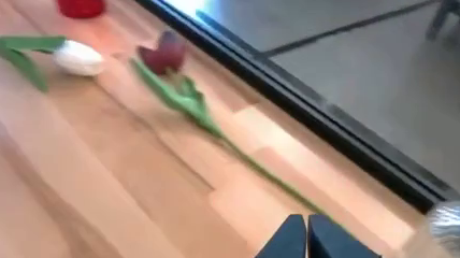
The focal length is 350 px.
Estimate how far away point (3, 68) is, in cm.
35.4
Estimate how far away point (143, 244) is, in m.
0.25
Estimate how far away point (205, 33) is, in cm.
44.1
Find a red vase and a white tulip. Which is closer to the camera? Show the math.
Red vase: pixel (74, 9), depth ≈ 43.5 cm
White tulip: pixel (77, 58), depth ≈ 34.8 cm
Comparison: 34.8 < 43.5
Closer to the camera: white tulip
